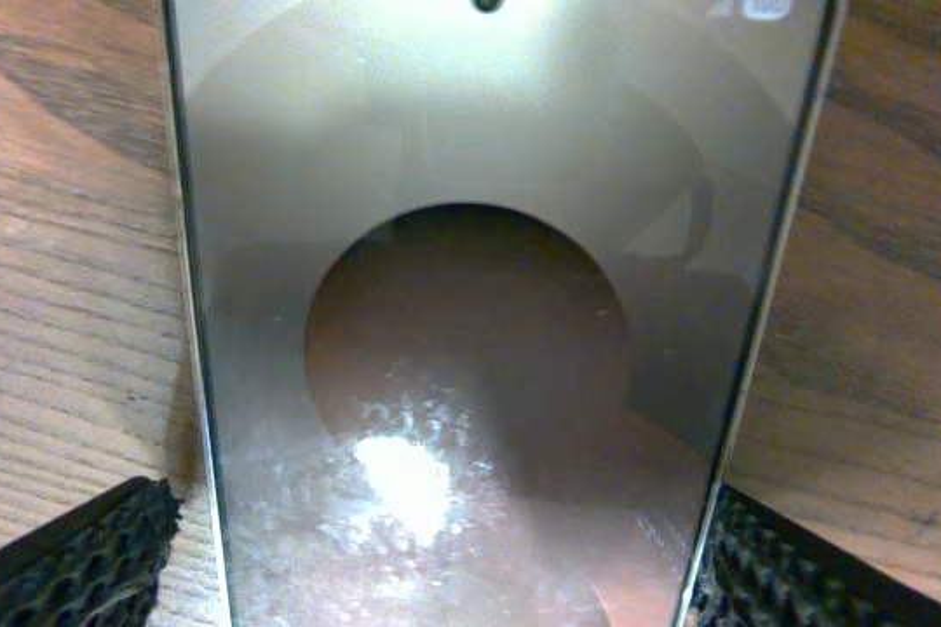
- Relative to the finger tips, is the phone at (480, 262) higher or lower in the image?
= higher
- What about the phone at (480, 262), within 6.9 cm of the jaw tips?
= yes
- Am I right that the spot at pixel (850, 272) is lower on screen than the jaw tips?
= no
